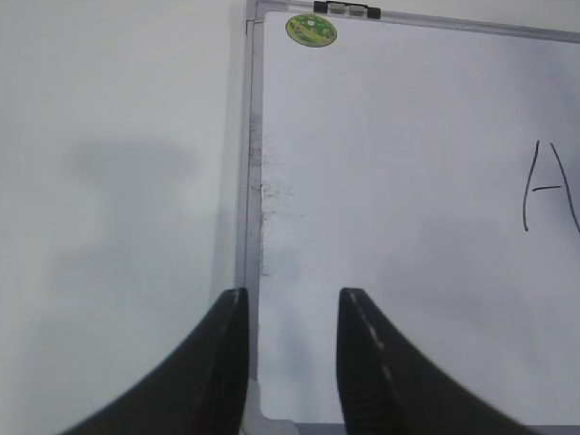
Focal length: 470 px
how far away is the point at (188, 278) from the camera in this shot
I'd estimate 33.2 centimetres.
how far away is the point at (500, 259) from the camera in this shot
I'd estimate 37.0 centimetres.
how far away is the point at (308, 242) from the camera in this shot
I'd estimate 35.3 centimetres.
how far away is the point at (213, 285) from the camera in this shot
I'd estimate 33.1 centimetres.
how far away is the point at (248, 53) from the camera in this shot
I'd estimate 46.1 centimetres.
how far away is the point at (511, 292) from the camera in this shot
I'd estimate 35.7 centimetres.
